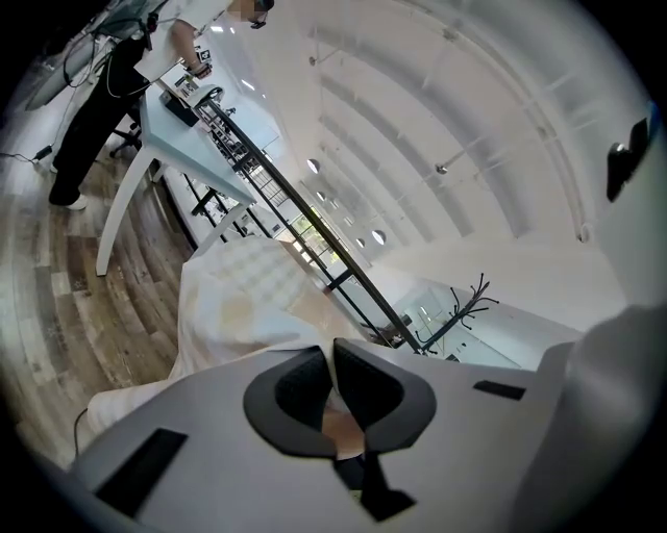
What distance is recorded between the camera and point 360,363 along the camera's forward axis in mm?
75

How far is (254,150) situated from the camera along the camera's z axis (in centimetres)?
95.7
